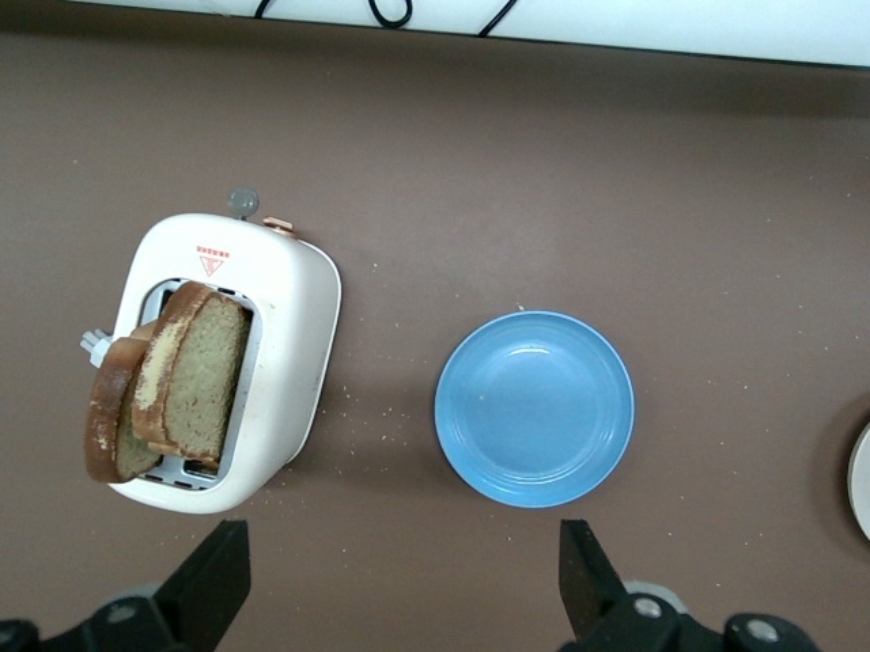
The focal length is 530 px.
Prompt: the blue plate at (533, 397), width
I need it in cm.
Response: around 19.7cm

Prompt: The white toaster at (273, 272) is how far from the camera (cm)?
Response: around 37.9cm

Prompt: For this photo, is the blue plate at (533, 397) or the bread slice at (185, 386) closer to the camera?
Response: the bread slice

